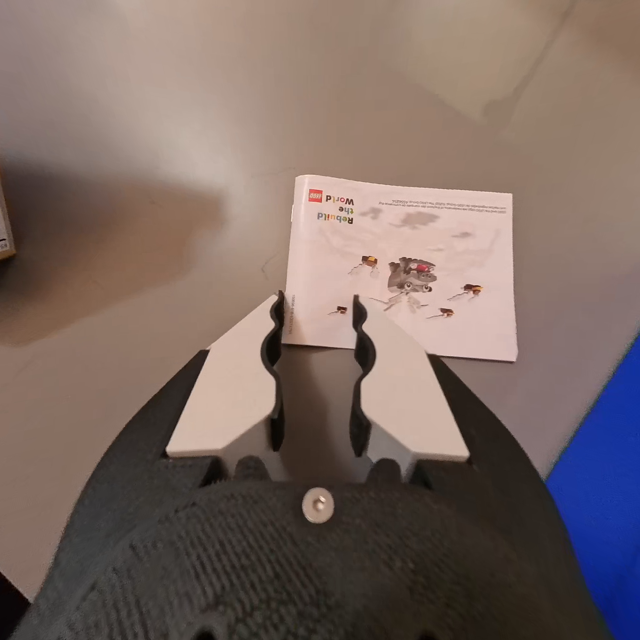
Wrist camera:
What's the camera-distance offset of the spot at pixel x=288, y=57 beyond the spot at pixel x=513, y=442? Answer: roughly 11.6 cm
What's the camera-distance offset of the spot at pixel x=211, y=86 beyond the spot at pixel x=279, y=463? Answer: roughly 3.4 cm
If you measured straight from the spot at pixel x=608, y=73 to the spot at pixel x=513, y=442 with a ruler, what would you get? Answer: roughly 27.8 cm
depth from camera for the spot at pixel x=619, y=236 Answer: roughly 16.7 cm
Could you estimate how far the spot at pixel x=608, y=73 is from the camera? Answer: roughly 18.5 cm
